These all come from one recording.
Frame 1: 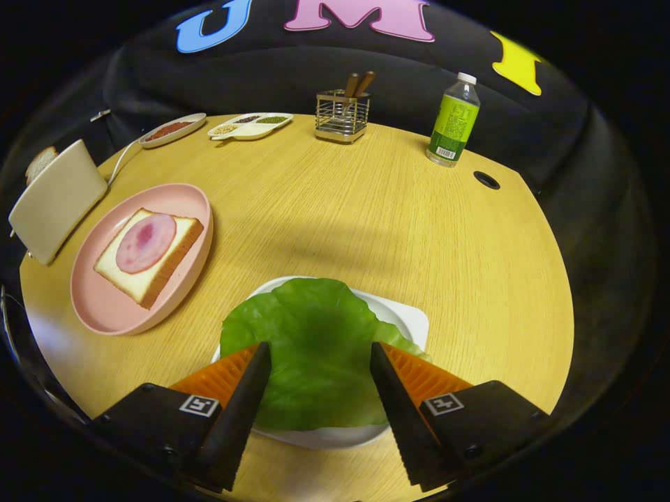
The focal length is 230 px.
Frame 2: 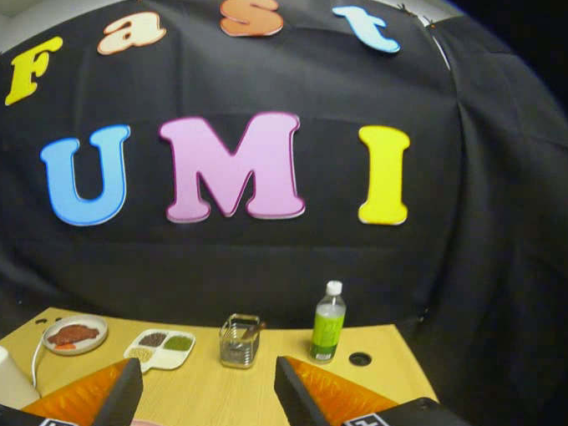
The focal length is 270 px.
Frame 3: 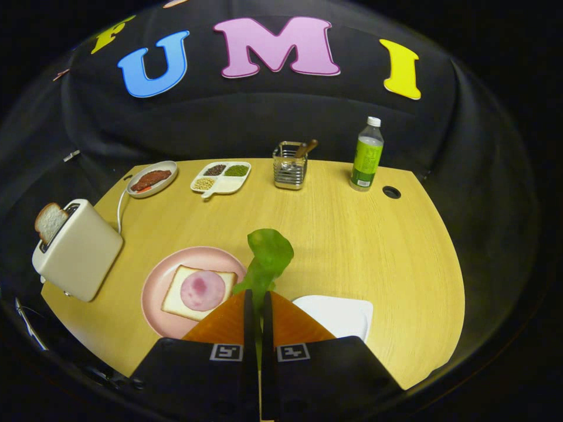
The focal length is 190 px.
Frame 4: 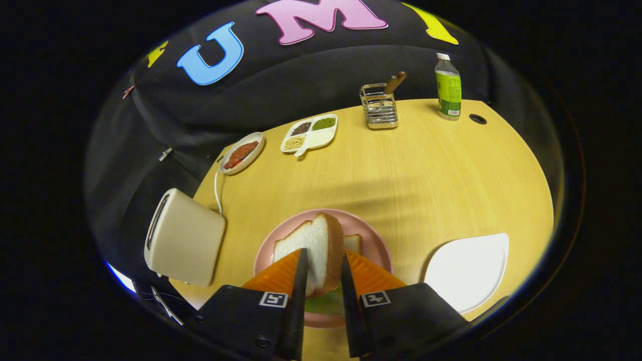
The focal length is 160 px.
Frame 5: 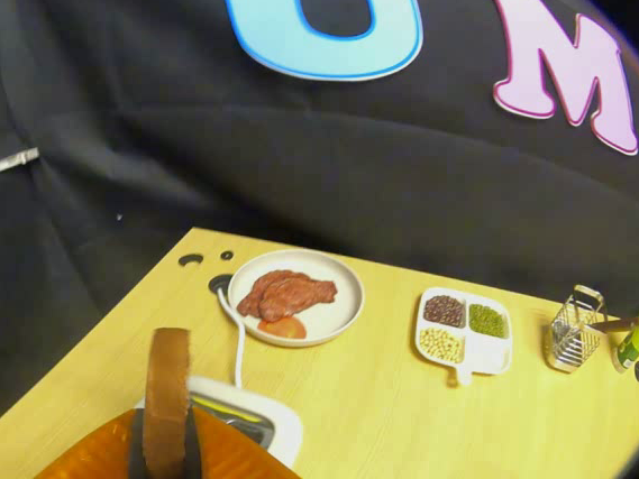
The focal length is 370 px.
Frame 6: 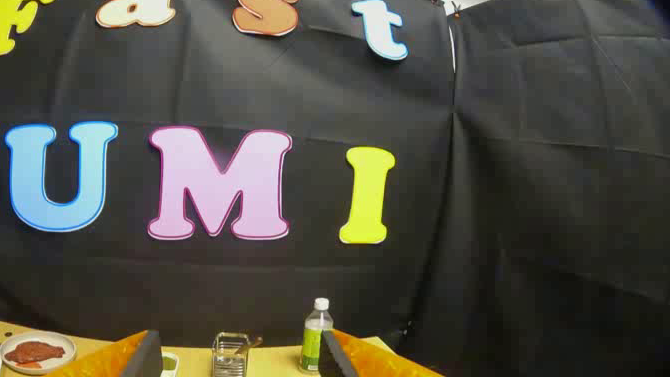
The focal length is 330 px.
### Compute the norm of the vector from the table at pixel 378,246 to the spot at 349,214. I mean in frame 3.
111 mm

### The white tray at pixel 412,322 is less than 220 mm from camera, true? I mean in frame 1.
yes

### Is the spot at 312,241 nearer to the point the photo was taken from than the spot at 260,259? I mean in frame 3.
no

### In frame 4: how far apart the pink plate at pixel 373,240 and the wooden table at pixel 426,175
159 mm

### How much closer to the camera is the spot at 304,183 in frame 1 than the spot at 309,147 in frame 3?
79 mm

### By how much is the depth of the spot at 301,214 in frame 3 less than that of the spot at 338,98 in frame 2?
299 mm

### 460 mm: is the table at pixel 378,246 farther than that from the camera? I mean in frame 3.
no

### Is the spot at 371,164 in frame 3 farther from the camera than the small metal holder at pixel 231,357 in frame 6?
no

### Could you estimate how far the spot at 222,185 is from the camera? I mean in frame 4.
484 mm

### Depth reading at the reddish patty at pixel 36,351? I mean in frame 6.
423 mm

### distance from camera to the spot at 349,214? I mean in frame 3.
425 mm

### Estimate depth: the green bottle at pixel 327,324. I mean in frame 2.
519 mm

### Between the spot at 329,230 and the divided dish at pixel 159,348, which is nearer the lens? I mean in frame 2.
the divided dish at pixel 159,348

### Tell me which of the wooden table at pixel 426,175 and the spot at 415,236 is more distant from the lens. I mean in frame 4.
the wooden table at pixel 426,175

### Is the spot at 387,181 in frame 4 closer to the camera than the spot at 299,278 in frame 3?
yes

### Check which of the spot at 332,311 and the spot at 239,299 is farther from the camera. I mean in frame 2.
the spot at 239,299

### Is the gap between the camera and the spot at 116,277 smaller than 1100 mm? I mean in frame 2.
yes

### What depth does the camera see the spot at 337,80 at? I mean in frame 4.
448 mm

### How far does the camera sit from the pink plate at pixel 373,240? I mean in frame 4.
192 mm

